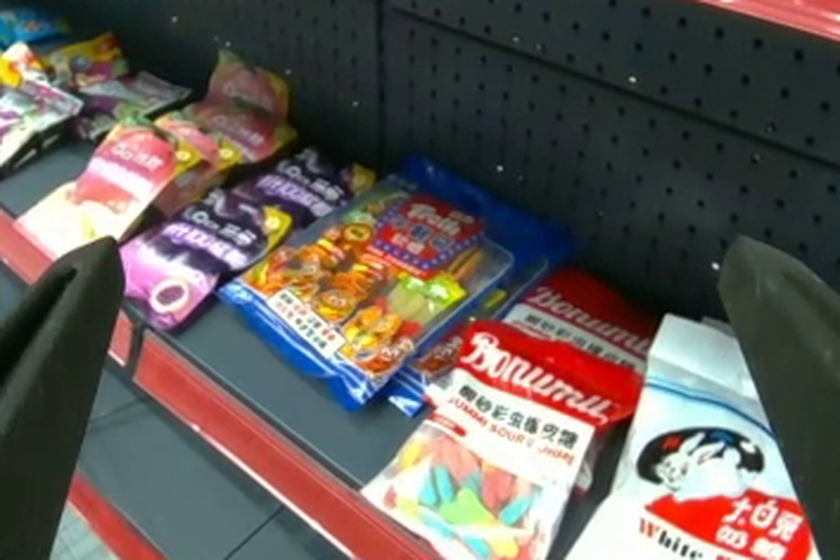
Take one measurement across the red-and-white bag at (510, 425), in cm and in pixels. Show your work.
Physical span ≈ 15.9 cm
Opposite edges: (444, 556), (553, 343)
Span in pixels = √((553 - 444)² + (556 - 343)²) = 239 px
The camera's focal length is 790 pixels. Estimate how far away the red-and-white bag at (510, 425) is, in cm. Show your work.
Distance from the camera = focal length · physical span / span in pixels = 790 · 15.9 / 239 = 52.6 cm
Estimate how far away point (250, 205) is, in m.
0.704
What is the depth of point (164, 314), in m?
0.610
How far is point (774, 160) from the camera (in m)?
0.503
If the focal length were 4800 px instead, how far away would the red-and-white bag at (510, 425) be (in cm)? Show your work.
Distance from the camera = focal length · physical span / span in pixels = 4800 · 15.9 / 239 = 319.3 cm
